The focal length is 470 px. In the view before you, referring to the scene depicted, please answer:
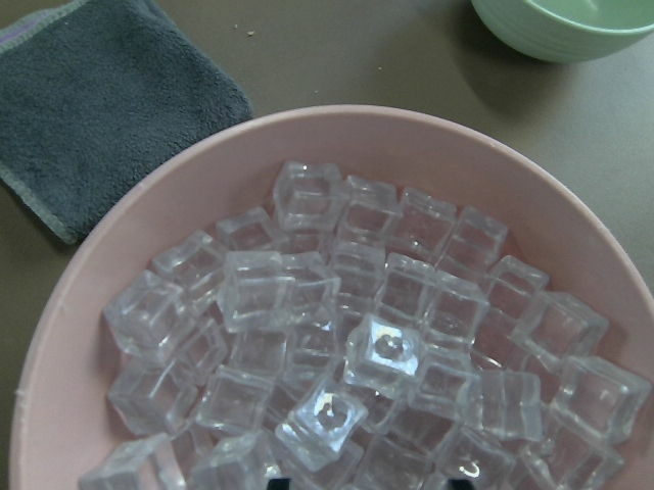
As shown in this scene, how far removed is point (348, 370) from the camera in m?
0.182

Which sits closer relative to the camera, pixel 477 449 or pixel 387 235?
pixel 477 449

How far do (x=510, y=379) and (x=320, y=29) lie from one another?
234 millimetres

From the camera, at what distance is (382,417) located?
7.25 inches

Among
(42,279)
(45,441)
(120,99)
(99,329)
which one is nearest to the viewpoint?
(45,441)

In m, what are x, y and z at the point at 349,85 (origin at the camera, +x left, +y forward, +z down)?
(-0.013, 0.289, -0.097)

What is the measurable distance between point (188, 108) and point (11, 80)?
95 mm

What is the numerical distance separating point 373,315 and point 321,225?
43 millimetres

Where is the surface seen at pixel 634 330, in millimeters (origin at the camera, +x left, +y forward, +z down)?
(-107, 165, 31)

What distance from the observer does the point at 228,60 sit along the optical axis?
0.930 ft

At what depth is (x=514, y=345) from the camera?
0.616 feet

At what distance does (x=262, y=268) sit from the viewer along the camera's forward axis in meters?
0.180

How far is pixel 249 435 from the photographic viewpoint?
17.6cm

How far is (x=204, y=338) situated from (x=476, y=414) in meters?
0.108

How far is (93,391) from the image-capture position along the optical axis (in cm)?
15.8

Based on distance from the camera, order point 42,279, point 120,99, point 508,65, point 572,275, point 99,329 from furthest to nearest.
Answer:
point 508,65 > point 120,99 > point 42,279 > point 572,275 > point 99,329

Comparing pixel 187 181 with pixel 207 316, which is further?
pixel 207 316

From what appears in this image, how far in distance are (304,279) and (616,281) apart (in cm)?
11.4

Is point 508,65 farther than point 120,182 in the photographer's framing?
Yes

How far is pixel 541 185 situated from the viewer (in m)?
0.176

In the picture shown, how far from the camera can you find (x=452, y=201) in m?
0.200

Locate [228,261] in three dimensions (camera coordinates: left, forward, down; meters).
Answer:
(0.038, 0.182, 0.007)

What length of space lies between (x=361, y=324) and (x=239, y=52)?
189 mm
